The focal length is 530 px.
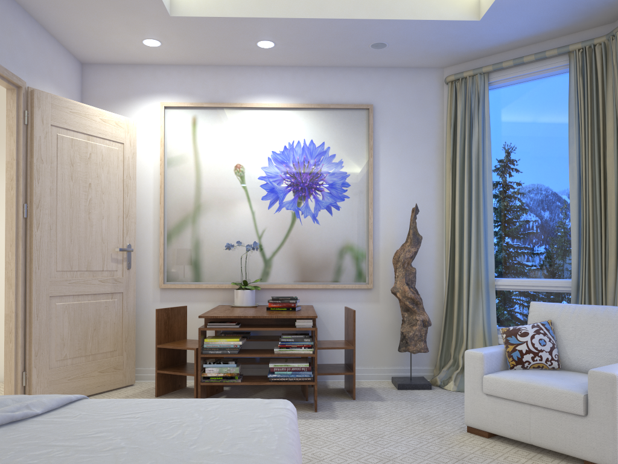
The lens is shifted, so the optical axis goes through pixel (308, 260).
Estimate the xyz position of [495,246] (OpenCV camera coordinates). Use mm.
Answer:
(1424, -111, 4073)

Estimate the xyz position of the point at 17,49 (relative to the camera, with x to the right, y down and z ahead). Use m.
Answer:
(-1.77, -1.28, 3.24)

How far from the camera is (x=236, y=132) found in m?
4.24

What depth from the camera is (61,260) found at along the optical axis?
351cm

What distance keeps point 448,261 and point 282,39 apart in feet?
6.75

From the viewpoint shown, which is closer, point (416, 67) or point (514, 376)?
point (514, 376)

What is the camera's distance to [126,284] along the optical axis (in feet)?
13.1

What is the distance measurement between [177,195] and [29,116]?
3.91 ft

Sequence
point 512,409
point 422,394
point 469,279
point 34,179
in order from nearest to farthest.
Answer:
point 512,409 < point 34,179 < point 422,394 < point 469,279

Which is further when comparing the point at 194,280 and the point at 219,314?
the point at 194,280

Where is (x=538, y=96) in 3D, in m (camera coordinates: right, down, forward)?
(1.66, -1.19, 3.87)

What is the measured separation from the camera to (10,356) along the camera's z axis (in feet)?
10.7

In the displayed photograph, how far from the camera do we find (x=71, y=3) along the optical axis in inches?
128

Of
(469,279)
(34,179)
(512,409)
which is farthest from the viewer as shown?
(469,279)

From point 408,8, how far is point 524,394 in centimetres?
246

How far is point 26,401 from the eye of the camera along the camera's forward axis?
1469mm

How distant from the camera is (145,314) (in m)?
4.22

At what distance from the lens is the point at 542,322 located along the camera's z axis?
298cm

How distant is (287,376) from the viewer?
334cm

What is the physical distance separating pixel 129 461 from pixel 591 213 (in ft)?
11.1

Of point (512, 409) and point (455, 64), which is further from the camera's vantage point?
point (455, 64)

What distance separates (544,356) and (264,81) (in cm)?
288

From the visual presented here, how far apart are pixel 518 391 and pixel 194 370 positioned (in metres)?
2.03
